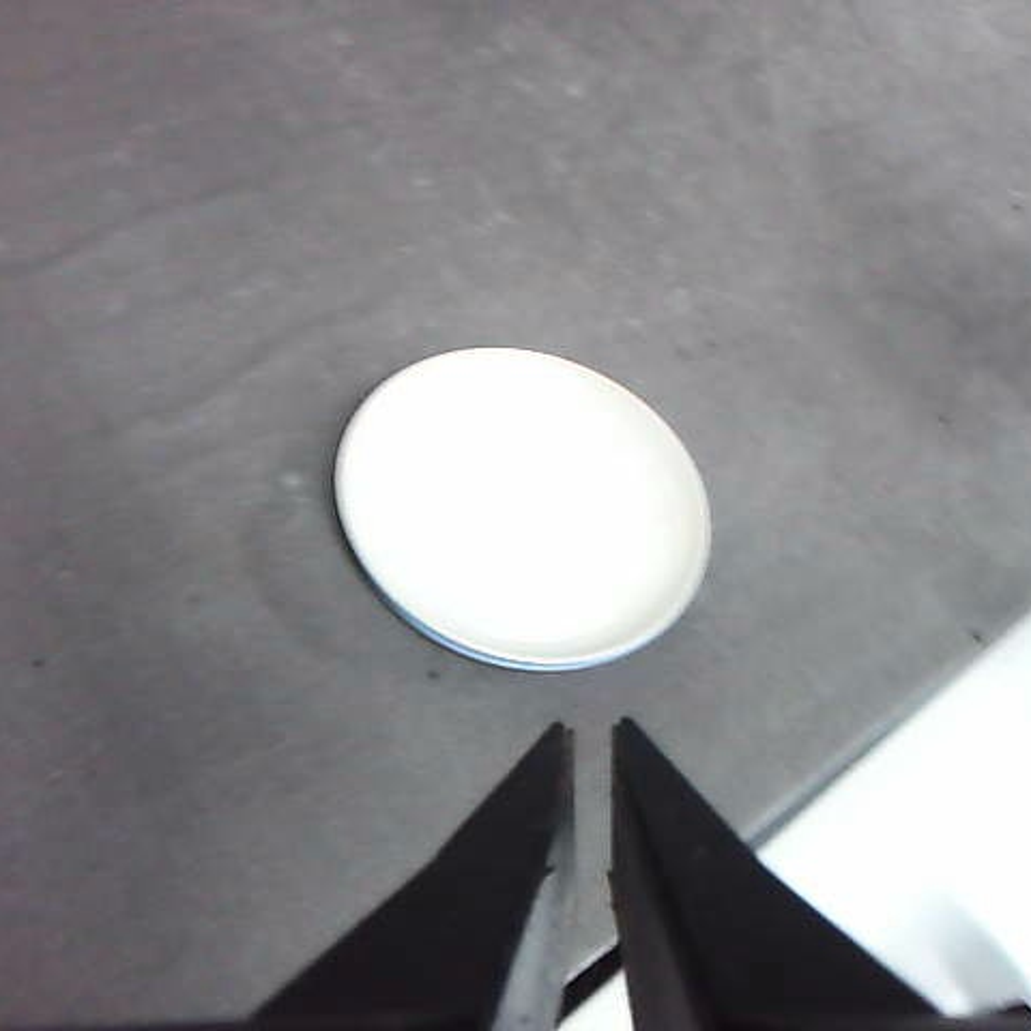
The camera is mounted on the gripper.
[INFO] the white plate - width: 8.3 inches
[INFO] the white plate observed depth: 21.4 inches
